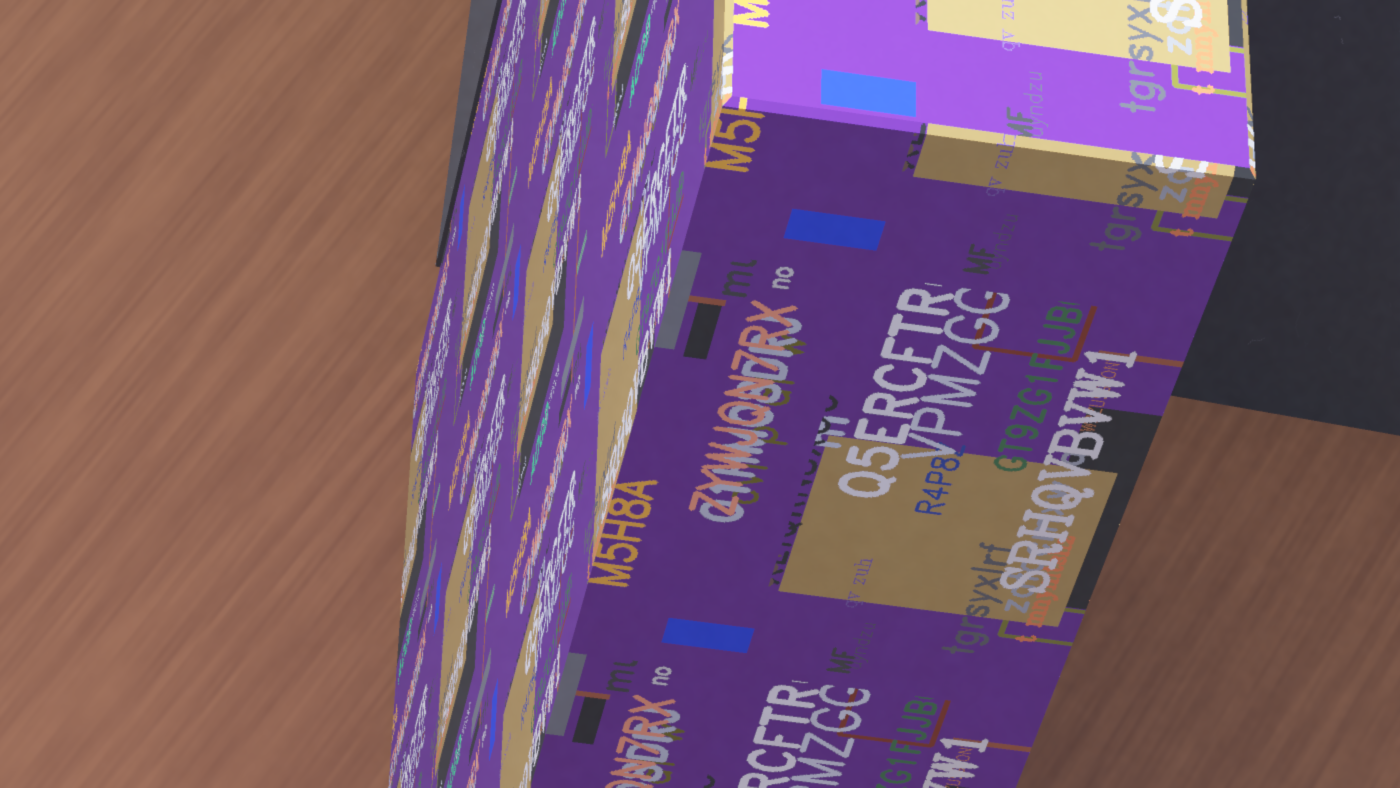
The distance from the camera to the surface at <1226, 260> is 93.5 cm.
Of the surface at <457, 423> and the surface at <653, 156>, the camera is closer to the surface at <653, 156>.
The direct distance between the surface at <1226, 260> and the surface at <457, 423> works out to 14.9 cm.
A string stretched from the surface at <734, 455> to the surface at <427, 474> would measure 25.3 cm.
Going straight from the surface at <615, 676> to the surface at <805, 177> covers 9.0 cm.
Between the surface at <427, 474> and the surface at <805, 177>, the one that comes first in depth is the surface at <805, 177>.
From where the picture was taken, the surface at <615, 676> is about 67.1 cm away.
